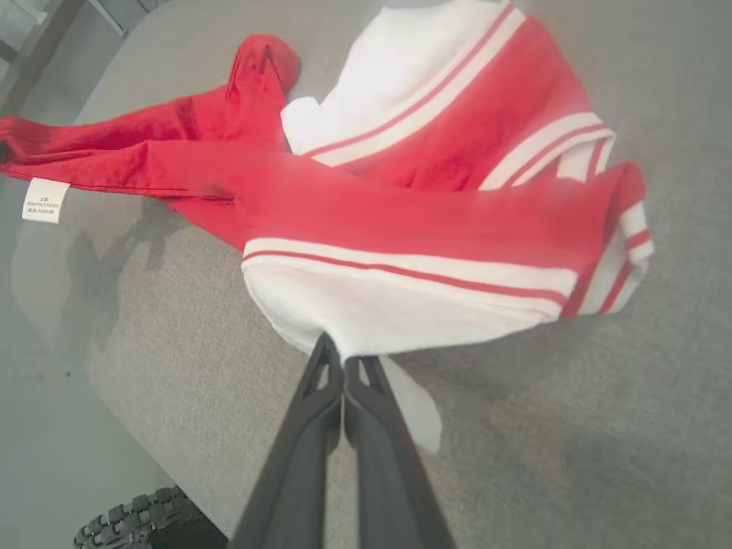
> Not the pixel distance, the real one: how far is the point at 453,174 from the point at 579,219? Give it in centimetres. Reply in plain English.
roughly 6.6 cm
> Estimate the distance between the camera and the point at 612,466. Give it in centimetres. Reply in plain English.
The depth is 15.8 cm.
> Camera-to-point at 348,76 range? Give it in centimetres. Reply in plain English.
24.8 cm from the camera.
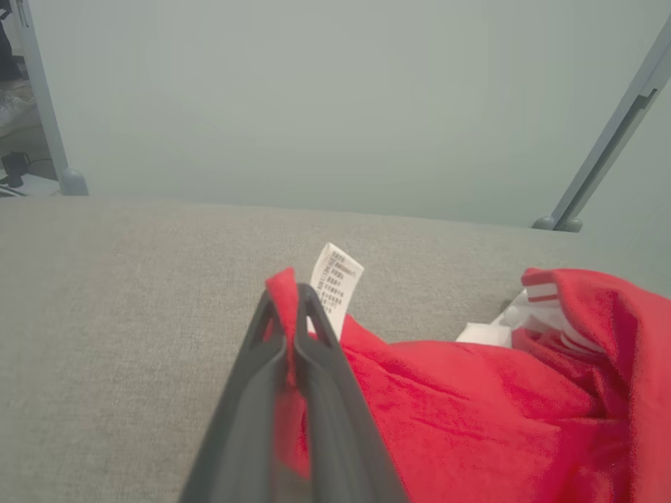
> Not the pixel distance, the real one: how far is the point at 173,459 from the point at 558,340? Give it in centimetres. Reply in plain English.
roughly 22.0 cm
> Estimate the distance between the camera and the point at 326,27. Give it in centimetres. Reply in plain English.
The depth is 51.6 cm.
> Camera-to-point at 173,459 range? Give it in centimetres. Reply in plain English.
16.3 cm from the camera.
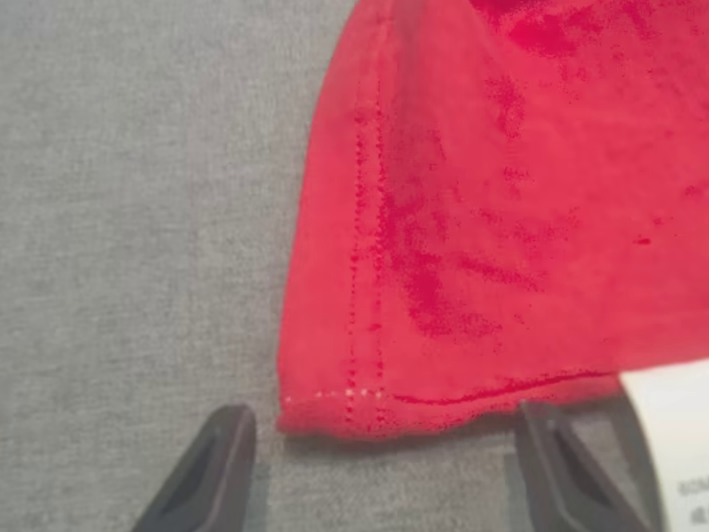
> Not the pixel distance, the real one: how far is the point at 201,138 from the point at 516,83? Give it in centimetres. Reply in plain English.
roughly 7.5 cm
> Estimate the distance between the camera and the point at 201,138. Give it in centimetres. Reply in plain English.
The depth is 16.6 cm.
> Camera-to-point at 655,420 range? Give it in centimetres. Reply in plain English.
10.3 cm from the camera.
